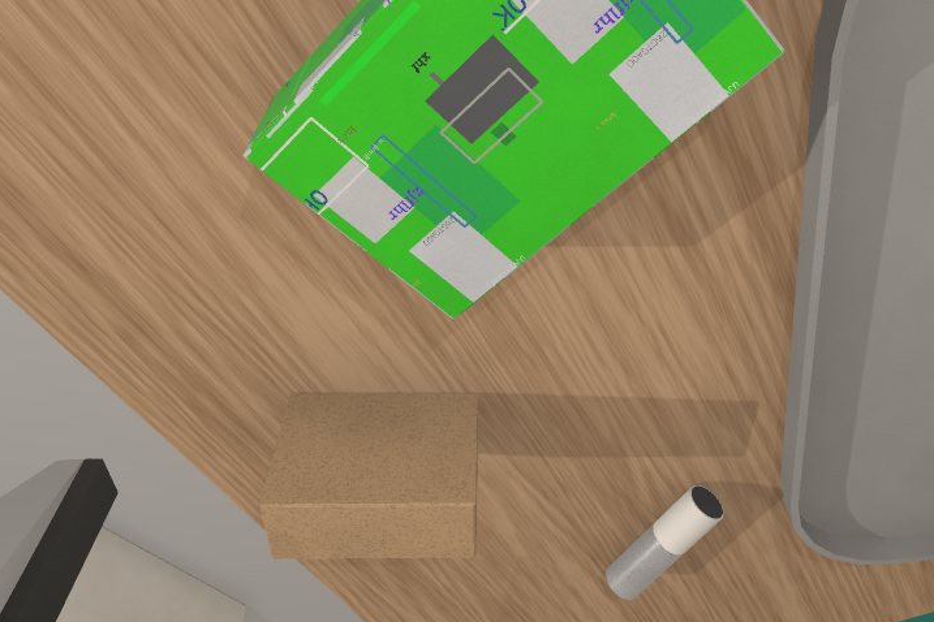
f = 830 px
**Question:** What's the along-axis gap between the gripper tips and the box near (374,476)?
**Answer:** Roughly 12.7 cm.

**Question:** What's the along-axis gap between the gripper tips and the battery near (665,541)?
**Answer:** Roughly 15.7 cm.

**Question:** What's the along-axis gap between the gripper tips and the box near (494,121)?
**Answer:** Roughly 13.4 cm.

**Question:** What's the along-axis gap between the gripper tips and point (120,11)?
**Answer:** Roughly 17.3 cm.

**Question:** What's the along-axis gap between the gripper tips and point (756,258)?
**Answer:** Roughly 17.8 cm.

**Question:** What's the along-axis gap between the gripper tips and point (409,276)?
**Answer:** Roughly 13.2 cm.

